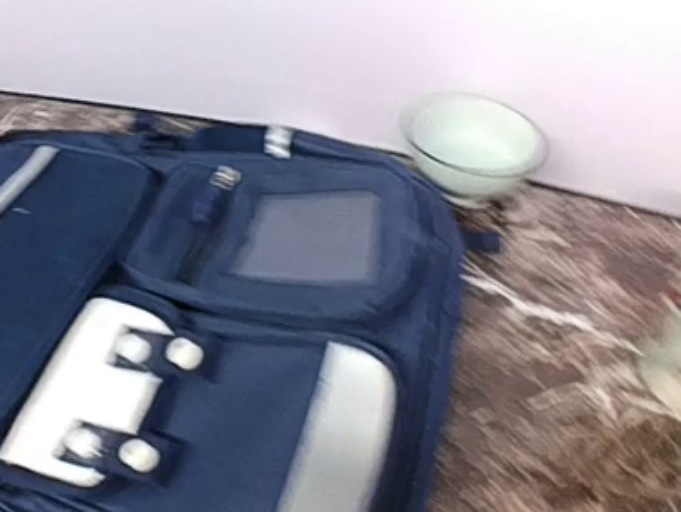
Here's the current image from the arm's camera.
**Please tell me the depth of the surface at column 306, row 193 as seen from the camera.
a. 40.0 centimetres
b. 23.8 centimetres
c. 14.2 centimetres**
a

**Please tell me the depth of the surface at column 674, row 169 as seen from the camera.
a. 90.0 centimetres
b. 28.3 centimetres
c. 50.5 centimetres
d. 15.9 centimetres**
c

**Please tell me the depth of the surface at column 500, row 503 as seen from the camera.
a. 63.6 centimetres
b. 31.6 centimetres**
b

**Please tell me the depth of the surface at column 387, row 485 as seen from the camera.
a. 84.5 centimetres
b. 13.9 centimetres
c. 25.4 centimetres
d. 46.3 centimetres**
c

